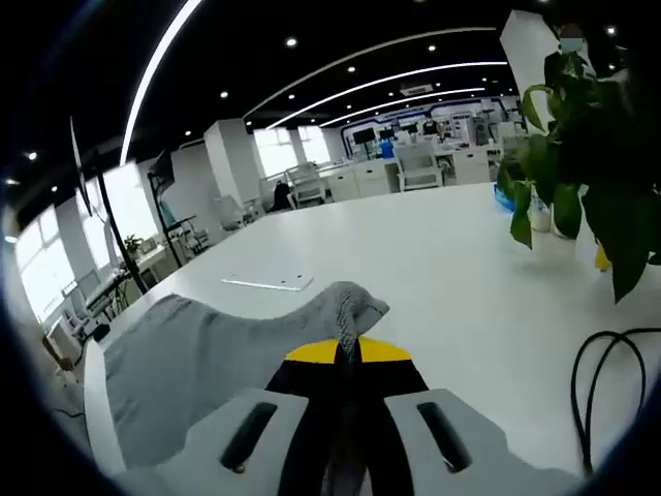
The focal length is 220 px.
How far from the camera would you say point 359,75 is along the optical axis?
389.7cm

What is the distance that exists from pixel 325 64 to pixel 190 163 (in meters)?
3.722

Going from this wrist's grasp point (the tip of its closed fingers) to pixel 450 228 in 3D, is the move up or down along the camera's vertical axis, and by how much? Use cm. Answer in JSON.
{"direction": "up", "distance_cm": 8.2}

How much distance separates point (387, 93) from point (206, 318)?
264.26 inches

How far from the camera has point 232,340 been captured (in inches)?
10.69

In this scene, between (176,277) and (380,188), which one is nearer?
(176,277)

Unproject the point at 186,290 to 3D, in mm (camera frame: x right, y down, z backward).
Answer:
(-452, 145, -512)

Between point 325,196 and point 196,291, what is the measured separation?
2530mm

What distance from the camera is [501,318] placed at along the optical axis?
0.186 meters

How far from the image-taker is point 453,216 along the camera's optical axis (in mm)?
476

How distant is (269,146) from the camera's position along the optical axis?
5.321 meters

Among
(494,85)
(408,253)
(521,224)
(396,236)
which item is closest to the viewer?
(521,224)

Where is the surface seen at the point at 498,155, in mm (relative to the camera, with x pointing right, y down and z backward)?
(1654, -904, -1741)

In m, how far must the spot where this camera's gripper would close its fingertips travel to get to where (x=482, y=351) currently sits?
0.143

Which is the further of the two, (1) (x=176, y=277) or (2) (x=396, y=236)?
(1) (x=176, y=277)

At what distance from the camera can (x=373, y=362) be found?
8.5 cm

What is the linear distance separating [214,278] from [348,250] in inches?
15.46

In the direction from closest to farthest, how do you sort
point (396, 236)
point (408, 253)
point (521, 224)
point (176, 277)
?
point (521, 224)
point (408, 253)
point (396, 236)
point (176, 277)

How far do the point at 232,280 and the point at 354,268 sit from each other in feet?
1.028

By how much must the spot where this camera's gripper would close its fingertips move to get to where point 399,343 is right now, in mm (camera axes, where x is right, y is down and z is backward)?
(51, 56, -86)

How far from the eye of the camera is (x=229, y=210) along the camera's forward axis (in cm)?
329.3

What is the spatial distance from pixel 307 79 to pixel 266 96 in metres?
0.941

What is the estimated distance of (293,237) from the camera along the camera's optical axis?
0.674 metres

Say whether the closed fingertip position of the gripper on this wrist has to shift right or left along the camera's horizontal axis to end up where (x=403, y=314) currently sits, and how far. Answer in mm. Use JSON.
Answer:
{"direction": "right", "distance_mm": 65}

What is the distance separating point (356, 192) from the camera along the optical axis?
271.5cm

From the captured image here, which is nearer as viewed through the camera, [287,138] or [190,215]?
[190,215]

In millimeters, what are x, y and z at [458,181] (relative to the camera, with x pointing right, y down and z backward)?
(1277, -656, -2094)
